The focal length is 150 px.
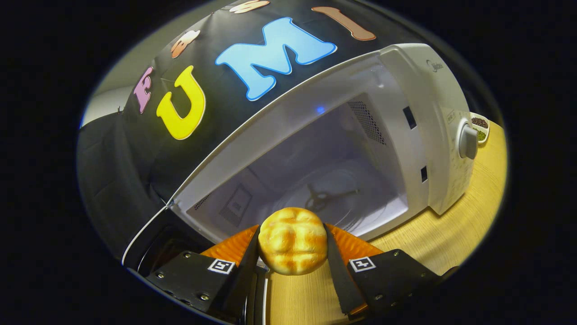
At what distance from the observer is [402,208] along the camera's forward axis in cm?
15.7

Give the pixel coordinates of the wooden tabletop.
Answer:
(451, 239)

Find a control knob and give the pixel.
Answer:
(468, 141)

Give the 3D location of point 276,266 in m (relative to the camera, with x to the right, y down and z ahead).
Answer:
(-0.013, 0.090, 0.092)

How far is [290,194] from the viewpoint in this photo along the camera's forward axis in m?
0.36

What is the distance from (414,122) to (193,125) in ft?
2.11

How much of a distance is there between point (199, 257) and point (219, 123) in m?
0.51

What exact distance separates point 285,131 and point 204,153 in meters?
0.53

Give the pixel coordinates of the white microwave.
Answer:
(432, 135)

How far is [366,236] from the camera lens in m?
0.18

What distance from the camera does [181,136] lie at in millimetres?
484

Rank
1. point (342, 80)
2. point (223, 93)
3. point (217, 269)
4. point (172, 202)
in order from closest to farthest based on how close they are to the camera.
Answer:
1. point (217, 269)
2. point (342, 80)
3. point (172, 202)
4. point (223, 93)

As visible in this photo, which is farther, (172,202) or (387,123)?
(172,202)

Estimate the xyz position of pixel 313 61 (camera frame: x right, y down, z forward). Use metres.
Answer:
(0.063, -0.372, 0.329)

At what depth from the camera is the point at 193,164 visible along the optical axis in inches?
20.97

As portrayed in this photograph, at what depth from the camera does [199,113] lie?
44.5 cm

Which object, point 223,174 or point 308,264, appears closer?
point 308,264

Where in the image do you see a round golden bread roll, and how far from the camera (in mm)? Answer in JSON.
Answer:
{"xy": [292, 240], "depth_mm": 102}

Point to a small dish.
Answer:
(480, 126)

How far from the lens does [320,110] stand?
0.346 ft

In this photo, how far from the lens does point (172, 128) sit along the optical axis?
0.47 metres

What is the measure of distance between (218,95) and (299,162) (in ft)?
1.30
